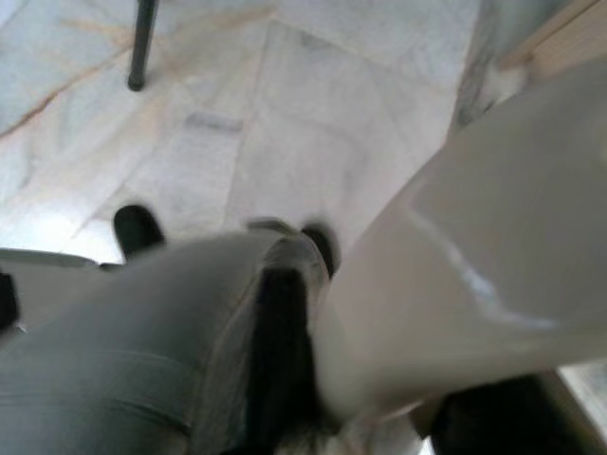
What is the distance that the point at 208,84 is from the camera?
0.591m

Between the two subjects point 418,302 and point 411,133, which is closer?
point 418,302

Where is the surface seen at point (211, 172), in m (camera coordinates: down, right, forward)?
(-0.077, -0.145, 0.599)

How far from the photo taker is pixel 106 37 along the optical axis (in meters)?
0.594

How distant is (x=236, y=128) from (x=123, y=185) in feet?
0.673

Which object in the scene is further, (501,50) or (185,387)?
(501,50)

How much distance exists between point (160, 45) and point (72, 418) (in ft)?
2.071

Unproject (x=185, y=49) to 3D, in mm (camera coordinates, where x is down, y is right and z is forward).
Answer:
(-267, -183, 589)

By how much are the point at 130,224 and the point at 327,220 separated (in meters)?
0.299

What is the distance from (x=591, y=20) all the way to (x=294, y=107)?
0.372m

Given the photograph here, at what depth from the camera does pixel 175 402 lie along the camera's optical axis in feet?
0.239

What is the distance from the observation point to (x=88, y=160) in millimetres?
610

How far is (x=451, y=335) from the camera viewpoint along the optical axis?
0.060 metres

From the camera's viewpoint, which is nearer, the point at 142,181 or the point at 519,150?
the point at 519,150

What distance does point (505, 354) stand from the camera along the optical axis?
57 mm

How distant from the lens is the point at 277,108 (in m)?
0.589

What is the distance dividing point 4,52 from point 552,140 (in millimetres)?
796

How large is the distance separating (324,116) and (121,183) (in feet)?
1.123

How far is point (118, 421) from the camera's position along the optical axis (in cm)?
6.9

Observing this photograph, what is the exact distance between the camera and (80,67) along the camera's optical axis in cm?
60.1

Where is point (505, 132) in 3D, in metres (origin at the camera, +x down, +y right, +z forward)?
(-0.016, 0.037, 0.069)
